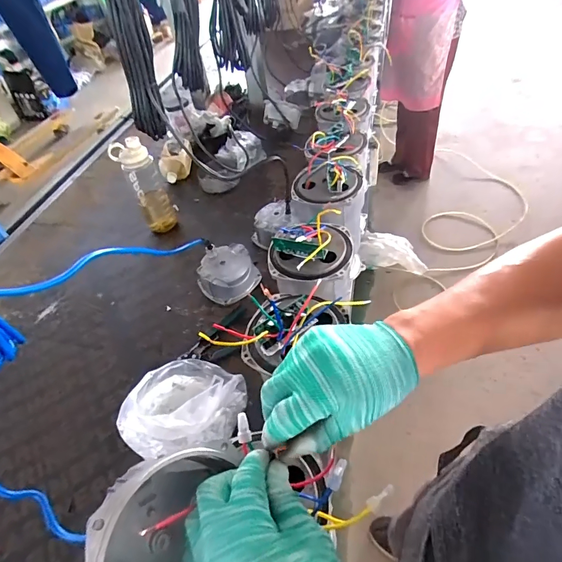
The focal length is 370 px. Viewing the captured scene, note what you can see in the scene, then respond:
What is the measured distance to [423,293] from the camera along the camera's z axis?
186.8 centimetres

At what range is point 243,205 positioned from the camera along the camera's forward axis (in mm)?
1168

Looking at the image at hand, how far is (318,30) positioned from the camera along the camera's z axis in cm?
188.3

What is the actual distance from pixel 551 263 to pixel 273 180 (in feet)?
3.063

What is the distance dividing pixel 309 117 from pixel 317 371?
1.463 m

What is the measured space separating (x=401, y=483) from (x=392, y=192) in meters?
1.829

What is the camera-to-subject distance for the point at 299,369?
0.296 metres

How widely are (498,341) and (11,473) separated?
0.770 metres

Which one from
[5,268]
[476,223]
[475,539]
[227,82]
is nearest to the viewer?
[475,539]

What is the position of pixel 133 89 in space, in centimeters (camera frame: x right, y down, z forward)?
(-28.2, -36.6, 71.2)

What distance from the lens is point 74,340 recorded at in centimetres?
82.4

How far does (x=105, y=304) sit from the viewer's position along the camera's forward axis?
881 mm

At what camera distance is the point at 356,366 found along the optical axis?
0.945 ft

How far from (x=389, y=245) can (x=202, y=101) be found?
1.050 m

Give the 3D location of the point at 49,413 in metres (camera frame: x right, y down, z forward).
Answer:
(-0.444, 0.255, 0.716)

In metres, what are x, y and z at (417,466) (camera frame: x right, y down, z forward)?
(0.469, 0.634, 1.278)

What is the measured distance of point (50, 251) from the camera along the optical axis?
3.411ft

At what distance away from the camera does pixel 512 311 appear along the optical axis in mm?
330

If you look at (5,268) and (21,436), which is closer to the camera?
(21,436)

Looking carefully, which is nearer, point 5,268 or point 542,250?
point 542,250

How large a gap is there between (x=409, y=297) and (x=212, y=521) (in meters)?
1.758

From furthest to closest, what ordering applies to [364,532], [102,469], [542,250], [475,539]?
[364,532] → [102,469] → [542,250] → [475,539]
